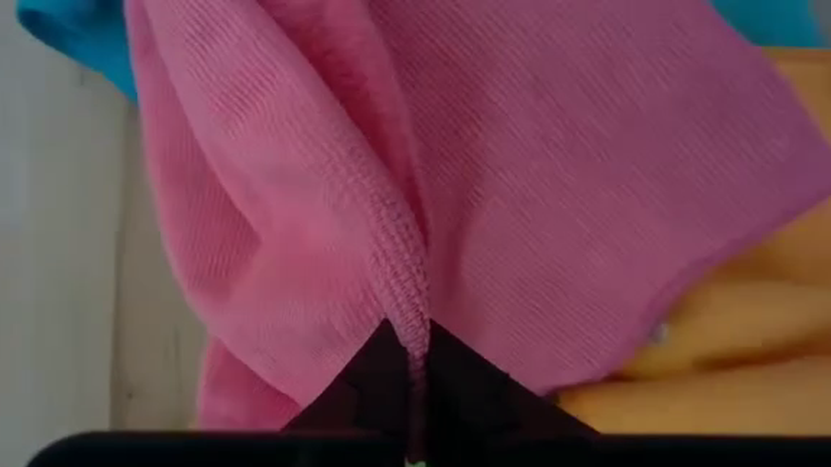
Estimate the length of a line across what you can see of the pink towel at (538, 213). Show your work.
Physical size ≈ 20.4 cm
Opposite edges: (159, 213), (795, 213)
Size in pixels = 795 − 159 = 636 px
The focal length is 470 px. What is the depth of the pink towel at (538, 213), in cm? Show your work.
Depth = focal length × physical size / size in pixels = 470 × 20.4 / 636 = 15.1 cm
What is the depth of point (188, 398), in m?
0.218
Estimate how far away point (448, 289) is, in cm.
16.5
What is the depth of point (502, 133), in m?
0.152
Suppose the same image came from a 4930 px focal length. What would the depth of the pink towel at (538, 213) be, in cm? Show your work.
Depth = focal length × physical size / size in pixels = 4930 × 20.4 / 636 = 158.1 cm
